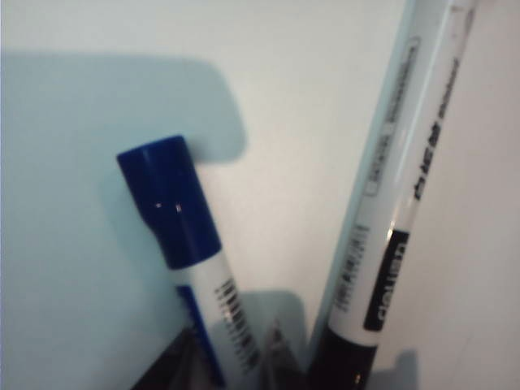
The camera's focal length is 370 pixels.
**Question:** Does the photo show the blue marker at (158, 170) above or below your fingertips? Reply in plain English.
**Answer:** In the photo, the blue marker at (158, 170) is above the fingertips.

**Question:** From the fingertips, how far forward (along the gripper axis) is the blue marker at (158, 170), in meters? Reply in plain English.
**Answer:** Approximately 0.016 m.

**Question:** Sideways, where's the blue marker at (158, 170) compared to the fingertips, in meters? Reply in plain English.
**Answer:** It's 0.017 m left.

